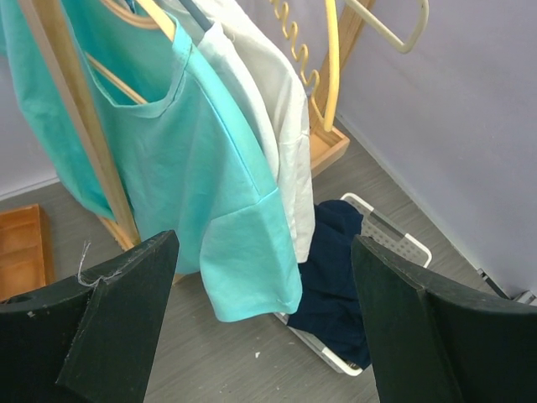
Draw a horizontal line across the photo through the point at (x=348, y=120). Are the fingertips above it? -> No.
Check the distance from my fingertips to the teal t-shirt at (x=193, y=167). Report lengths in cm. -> 18.4 cm away.
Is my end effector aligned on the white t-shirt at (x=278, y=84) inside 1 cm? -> No.
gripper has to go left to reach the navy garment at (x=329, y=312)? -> No.
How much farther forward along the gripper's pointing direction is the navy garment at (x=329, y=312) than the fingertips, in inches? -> 4.2 in more.
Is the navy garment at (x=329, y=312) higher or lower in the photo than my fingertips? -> The navy garment at (x=329, y=312) is lower in the photo.
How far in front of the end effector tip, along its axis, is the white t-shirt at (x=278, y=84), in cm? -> That'd be 17.1 cm.
